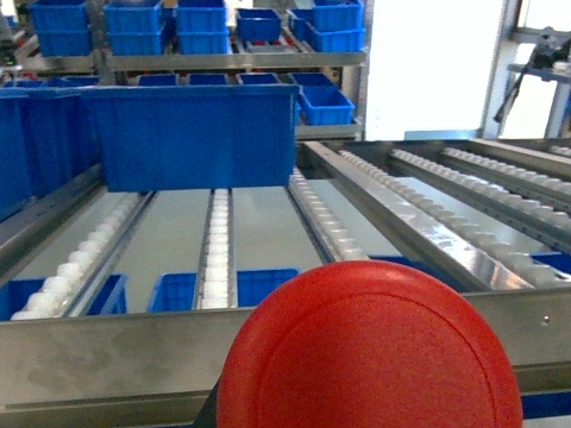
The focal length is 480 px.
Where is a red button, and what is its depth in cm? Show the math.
Location: (369, 396)
Endpoints: (219, 389), (516, 389)
Span in the image = 516 - 219 = 297 px
Physical span: about 4.1 cm
Distance = focal length * physical span / span in the image = 480 * 4.1 / 297 = 6.6 cm
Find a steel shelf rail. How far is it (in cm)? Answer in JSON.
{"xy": [50, 362], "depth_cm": 34.2}
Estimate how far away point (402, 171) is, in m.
1.238
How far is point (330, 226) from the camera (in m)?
0.657
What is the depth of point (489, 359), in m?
0.065
